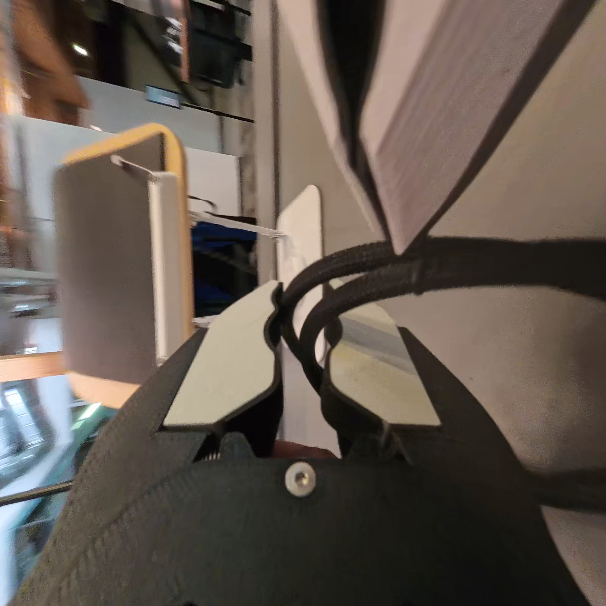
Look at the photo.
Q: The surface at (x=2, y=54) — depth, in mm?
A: Roughly 3203 mm.
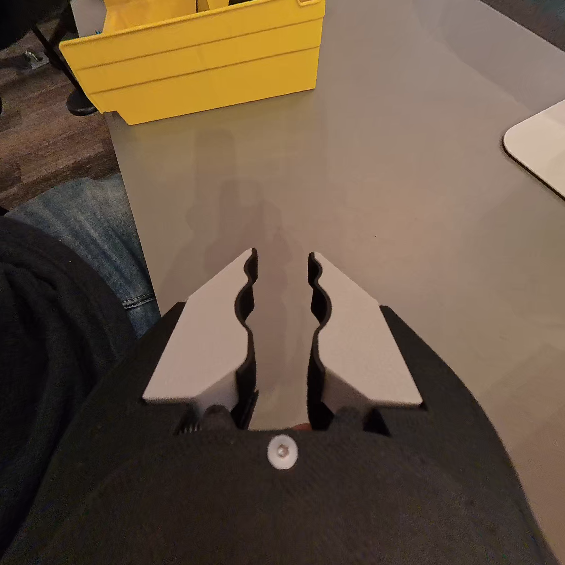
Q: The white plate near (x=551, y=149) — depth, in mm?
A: Roughly 267 mm.
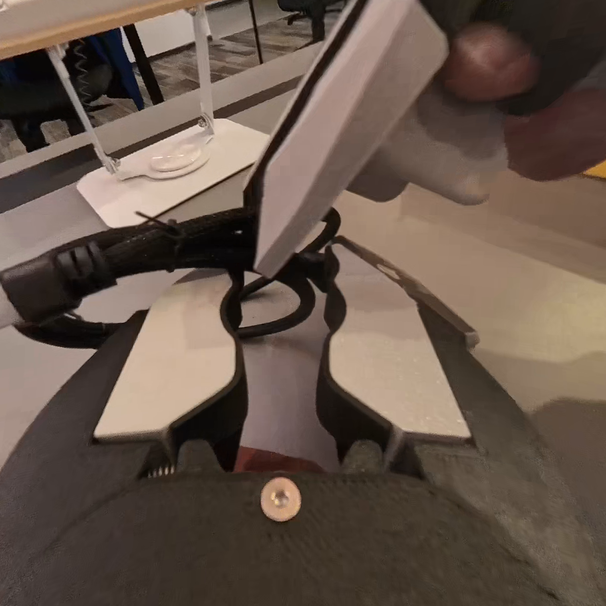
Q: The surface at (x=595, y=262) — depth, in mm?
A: Roughly 229 mm.
